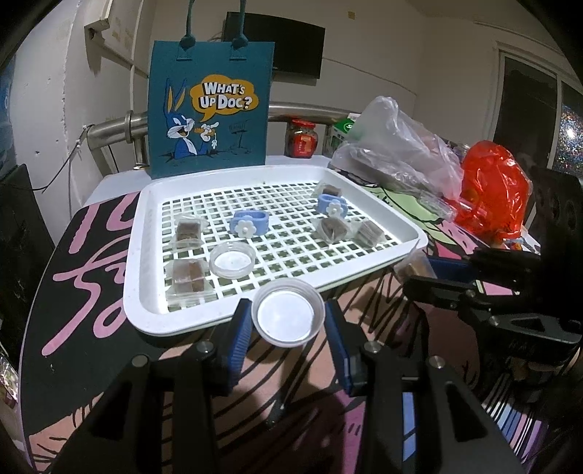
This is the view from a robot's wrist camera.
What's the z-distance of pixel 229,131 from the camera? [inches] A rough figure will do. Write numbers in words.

Seventeen inches

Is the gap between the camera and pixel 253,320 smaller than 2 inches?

No

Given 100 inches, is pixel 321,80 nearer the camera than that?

Yes

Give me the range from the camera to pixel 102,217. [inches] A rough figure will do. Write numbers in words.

Ten inches

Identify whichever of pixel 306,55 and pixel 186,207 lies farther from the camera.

Pixel 306,55

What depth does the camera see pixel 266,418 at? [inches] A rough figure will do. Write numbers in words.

Four inches

